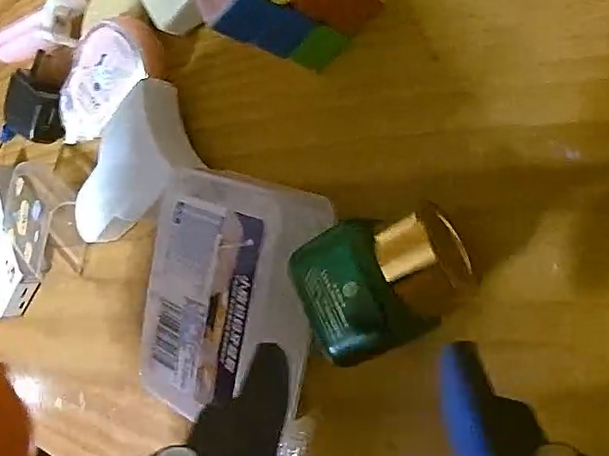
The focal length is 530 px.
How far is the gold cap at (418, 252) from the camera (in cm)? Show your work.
Real span ≈ 3.0 cm
Endpoints: (400, 220), (451, 307)
Span in pixels = √((451 - 400)² + (307 - 220)²) = 101 px
Depth = focal length × real span / span in pixels = 530 × 3.0 / 101 = 15.7 cm
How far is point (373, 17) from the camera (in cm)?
19.2
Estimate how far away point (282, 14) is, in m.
0.166
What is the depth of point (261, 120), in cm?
21.3
